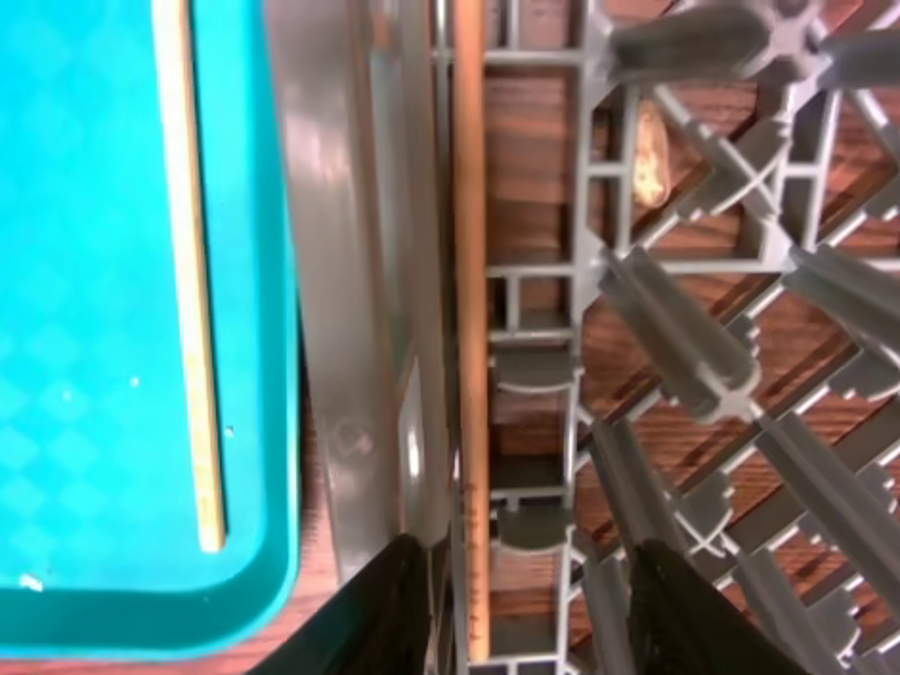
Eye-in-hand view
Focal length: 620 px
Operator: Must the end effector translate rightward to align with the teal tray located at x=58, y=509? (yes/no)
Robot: No
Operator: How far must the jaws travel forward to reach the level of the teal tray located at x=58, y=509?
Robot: Approx. 85 millimeters
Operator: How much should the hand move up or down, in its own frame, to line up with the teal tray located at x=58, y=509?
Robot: 61 millimeters down
